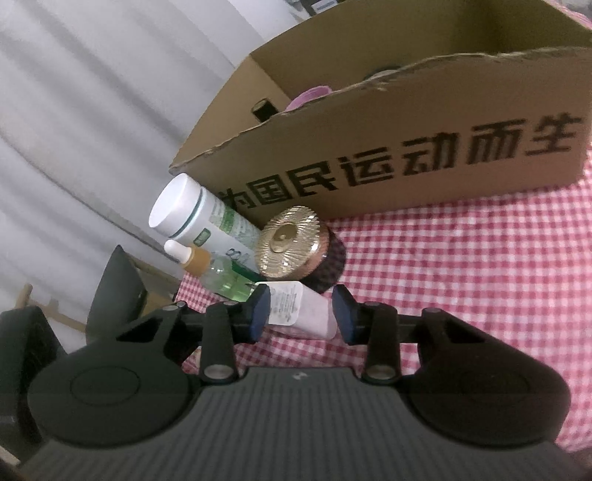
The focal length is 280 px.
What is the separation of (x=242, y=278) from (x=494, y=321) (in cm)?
18.1

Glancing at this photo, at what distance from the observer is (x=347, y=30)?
26.2cm

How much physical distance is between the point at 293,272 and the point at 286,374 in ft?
0.397

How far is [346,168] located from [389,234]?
6.3 centimetres

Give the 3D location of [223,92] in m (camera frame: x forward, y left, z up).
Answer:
(0.275, 0.087, 0.150)

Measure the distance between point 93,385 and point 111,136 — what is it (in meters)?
1.232

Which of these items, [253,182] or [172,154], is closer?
[253,182]

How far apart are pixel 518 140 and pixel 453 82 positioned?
0.055 metres

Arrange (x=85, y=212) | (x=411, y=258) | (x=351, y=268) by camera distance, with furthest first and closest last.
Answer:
(x=85, y=212)
(x=351, y=268)
(x=411, y=258)

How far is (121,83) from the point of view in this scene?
90.1cm

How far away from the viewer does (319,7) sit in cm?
85.3

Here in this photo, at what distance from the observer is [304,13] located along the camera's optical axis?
1419mm

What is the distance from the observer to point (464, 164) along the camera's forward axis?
14.1 cm

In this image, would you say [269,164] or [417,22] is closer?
[269,164]

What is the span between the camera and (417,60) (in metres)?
0.270

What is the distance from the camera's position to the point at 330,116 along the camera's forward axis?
13.5cm

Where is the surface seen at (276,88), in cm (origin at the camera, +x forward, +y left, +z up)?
(35.1, 3.4, 19.3)

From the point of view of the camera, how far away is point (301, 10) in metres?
1.408

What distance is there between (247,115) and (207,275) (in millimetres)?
199

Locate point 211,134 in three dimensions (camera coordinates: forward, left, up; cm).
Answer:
(25.9, 9.0, 9.4)

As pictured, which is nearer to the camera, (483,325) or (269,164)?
(483,325)

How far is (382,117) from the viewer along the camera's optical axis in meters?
0.128

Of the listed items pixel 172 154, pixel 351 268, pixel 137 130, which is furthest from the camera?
pixel 172 154
